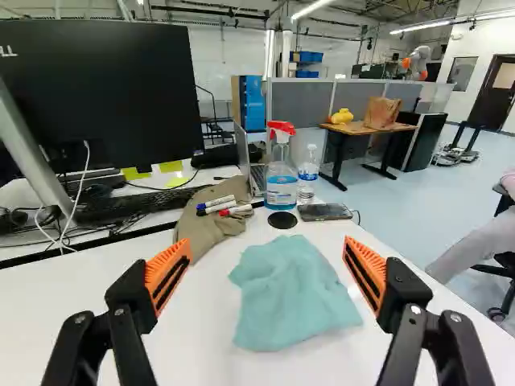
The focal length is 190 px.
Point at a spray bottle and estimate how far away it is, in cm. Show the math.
Position in the image: (282, 176)
Edge pixels: (280, 209), (283, 122)
Size in the image = sqrt((283 - 280)^2 + (209 - 122)^2) = 87 px
Real size: about 26.4 cm
Depth = focal length * real size / size in the image = 190 * 26.4 / 87 = 57.7 cm
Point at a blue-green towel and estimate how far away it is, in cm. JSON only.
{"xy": [295, 299], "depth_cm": 34.2}
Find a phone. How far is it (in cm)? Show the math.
Position in the image: (317, 212)
Edge pixels: (299, 213), (349, 210)
Size in the image = sqrt((349 - 299)^2 + (213 - 210)^2) = 50 px
Real size: about 16.0 cm
Depth = focal length * real size / size in the image = 190 * 16.0 / 50 = 60.8 cm
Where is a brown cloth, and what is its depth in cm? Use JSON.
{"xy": [381, 112], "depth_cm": 215.6}
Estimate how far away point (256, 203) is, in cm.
66.7
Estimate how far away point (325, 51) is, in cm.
579.2
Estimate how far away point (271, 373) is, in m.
0.266
